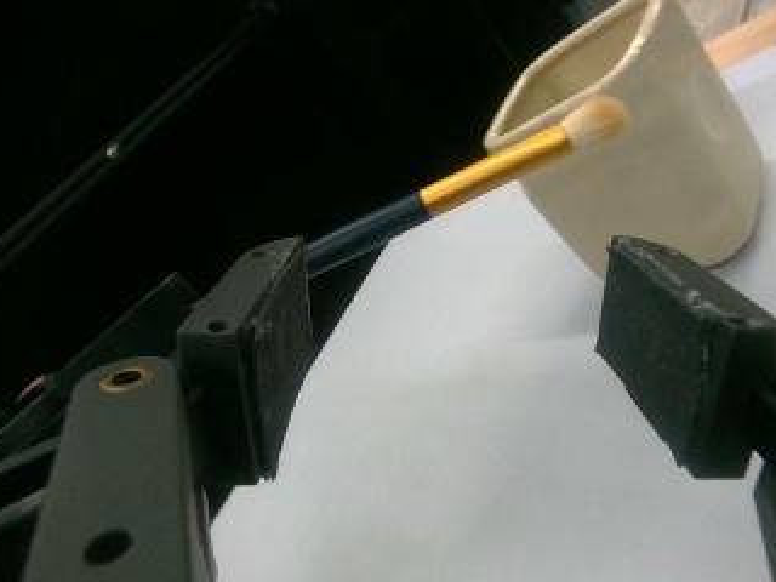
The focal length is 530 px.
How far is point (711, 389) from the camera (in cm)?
7.6
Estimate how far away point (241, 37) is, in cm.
111.1
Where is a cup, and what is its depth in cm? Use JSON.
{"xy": [663, 187], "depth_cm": 21.6}
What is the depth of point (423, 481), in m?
0.29
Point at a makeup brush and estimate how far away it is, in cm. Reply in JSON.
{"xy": [592, 124], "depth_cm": 11.7}
